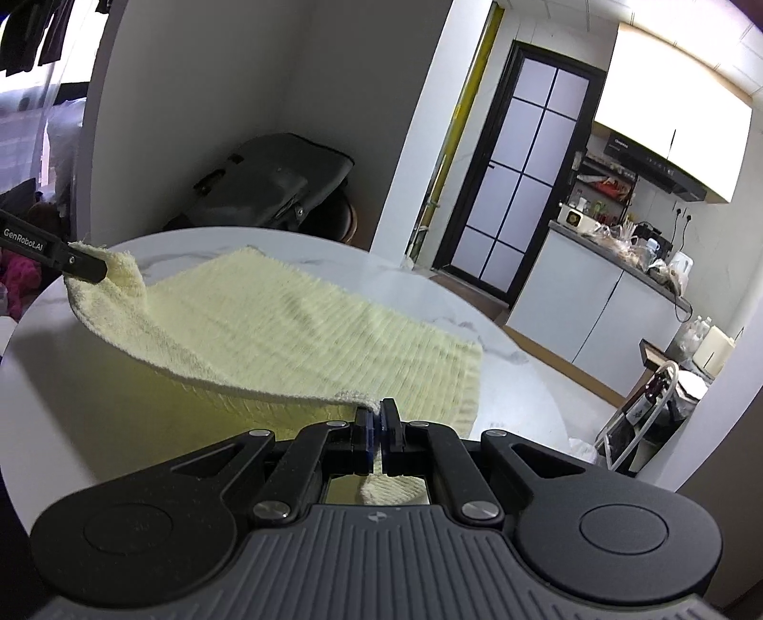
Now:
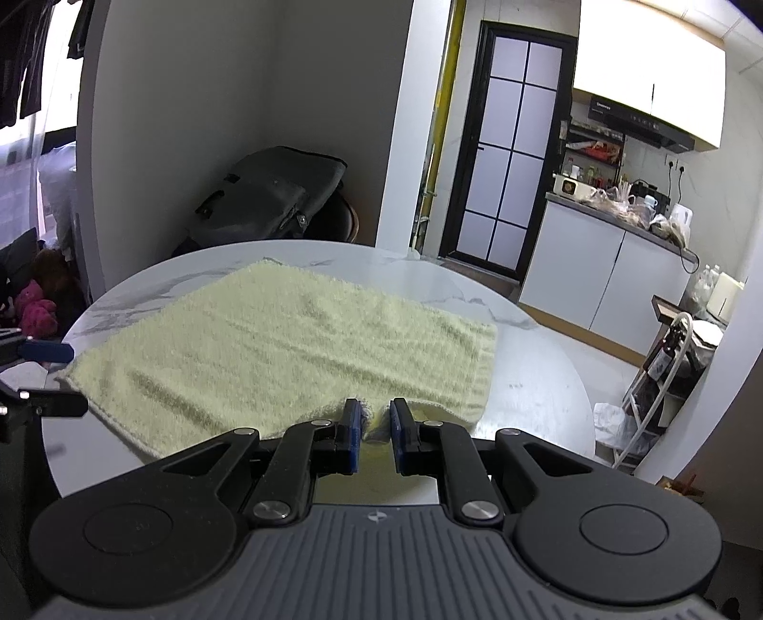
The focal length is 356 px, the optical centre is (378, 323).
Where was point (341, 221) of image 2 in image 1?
[339, 219]
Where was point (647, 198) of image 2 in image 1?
[650, 241]
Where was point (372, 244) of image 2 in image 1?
[367, 249]
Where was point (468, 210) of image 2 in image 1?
[468, 226]
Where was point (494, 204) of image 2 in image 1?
[495, 224]
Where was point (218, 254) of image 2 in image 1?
[207, 236]
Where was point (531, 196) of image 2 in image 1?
[533, 221]
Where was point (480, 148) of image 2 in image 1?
[491, 166]
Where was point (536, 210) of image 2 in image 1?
[537, 237]
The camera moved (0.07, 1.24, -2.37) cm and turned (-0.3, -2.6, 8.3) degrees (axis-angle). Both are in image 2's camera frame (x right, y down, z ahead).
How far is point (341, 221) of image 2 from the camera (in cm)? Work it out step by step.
Match in image 1: (339, 219)
Lens distortion: small
Without the rotation = (339, 219) rotated by (0.3, 2.6, -8.3) degrees = (341, 223)
Parallax in y = 223 − 221 = 2 px, too small to triangulate
Estimated depth ≈ 89.1 cm
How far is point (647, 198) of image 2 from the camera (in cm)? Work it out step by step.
Match in image 1: (650, 241)
Lens distortion: too large to triangulate
Estimated depth ≈ 152.2 cm
